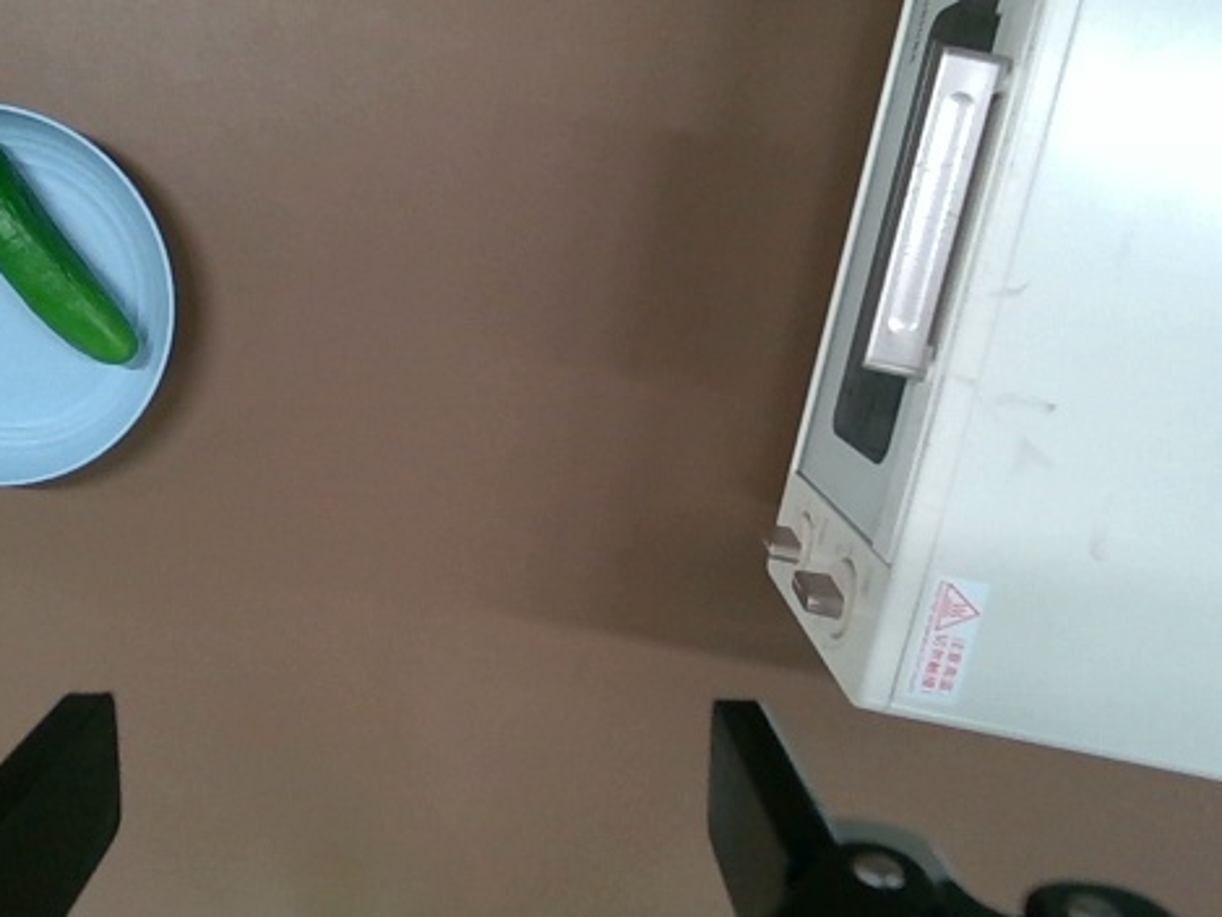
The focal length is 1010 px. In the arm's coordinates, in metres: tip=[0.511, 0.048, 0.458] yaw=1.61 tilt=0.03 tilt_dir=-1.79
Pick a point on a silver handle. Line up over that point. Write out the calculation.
Silver handle: pixel (967, 74)
Spot straight below the gripper: (503, 350)
Gap right in the picture ≈ 0.193 m
Gap up in the picture ≈ 0.132 m
Picture right, in the arm's axes = (cos(yaw), sin(yaw)) = (cos(1.61), sin(1.61)) = (-0.039, 0.999)
Picture up, in the arm's axes = (-sin(yaw), cos(yaw)) = (-0.999, -0.039)
Move = gap right × picture right + gap up × picture up = 0.193 × (-0.039, 0.999) + 0.132 × (-0.999, -0.039) = (-0.139, 0.188) m
Goal = tip + move = (0.511, 0.048) + (-0.139, 0.188) = (0.372, 0.236) m
Distance to move = √((-0.139)² + 0.188²) = 0.234 m
Lined up to begin with (within 0.02 m)? 0.234 ≥ 0.02, so no
